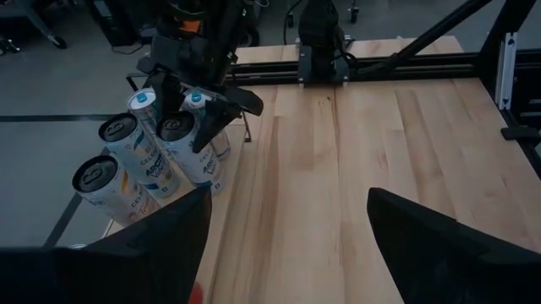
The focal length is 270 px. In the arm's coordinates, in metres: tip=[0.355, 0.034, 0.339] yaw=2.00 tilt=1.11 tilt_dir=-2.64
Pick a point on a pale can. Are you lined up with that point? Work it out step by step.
Pale can: at (199, 167)
Where the gripper would land, going straight down: below the picture
Error right in the picture ≈ -0.145 m
Error up in the picture ≈ 0.202 m
Picture right, in the arm's axes = (cos(yaw), sin(yaw)) = (cos(2.00), sin(2.00)) = (-0.416, 0.909)
Picture up, in the arm's axes = (-sin(yaw), cos(yaw)) = (-0.909, -0.416)
Move = error right × picture right + error up × picture up = -0.145 × (-0.416, 0.909) + 0.202 × (-0.909, -0.416) = (-0.123, -0.216) m
Goal = tip + move = (0.355, 0.034) + (-0.123, -0.216) = (0.232, -0.182) m
Length of the move = √((-0.123)² + (-0.216)²) = 0.249 m
Lined up (within 0.02 m)? 0.249 ≥ 0.02, so no
